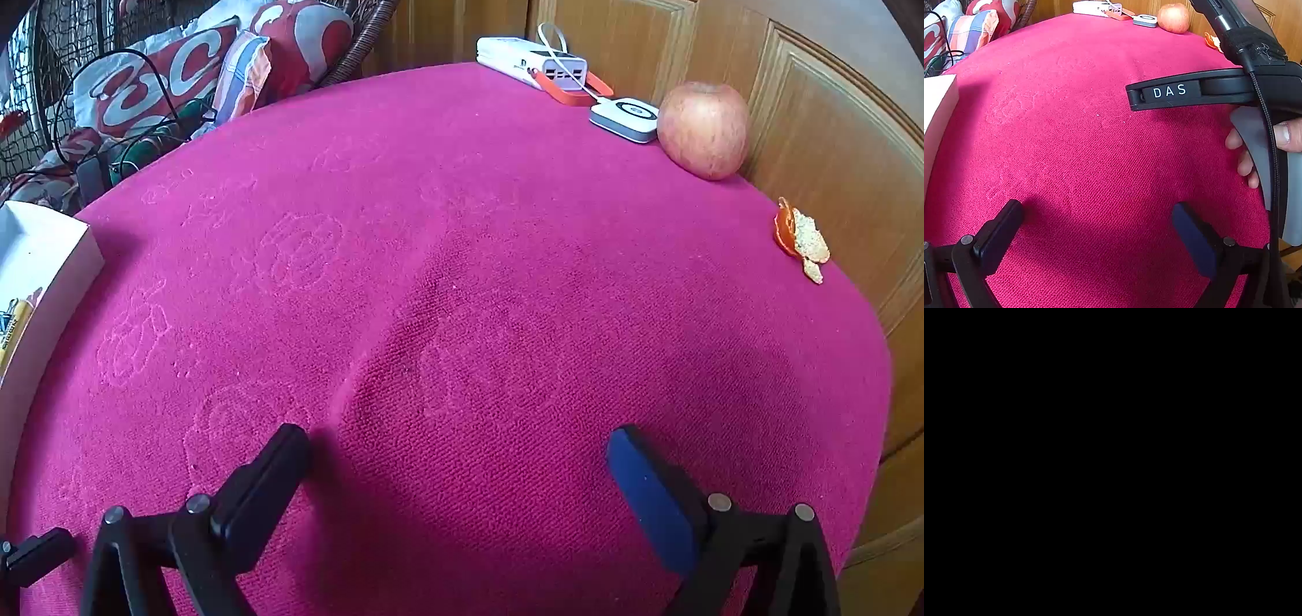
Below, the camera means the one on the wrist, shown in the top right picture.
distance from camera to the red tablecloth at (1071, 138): 14.3 centimetres
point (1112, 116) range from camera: 16.2 centimetres
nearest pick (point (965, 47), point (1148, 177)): point (1148, 177)
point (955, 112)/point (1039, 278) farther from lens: point (955, 112)
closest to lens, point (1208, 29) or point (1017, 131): point (1017, 131)
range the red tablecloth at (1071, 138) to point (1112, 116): 4.4 centimetres
